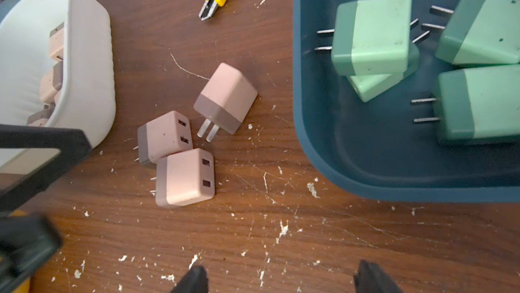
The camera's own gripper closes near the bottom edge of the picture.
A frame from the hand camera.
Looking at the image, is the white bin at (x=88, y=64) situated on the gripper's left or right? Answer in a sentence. The lateral correction needed for the white bin at (x=88, y=64) is to the left.
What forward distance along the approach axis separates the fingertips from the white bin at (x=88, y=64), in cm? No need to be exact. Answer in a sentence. Along where the gripper points, the separation between its tips and the white bin at (x=88, y=64) is 24 cm.
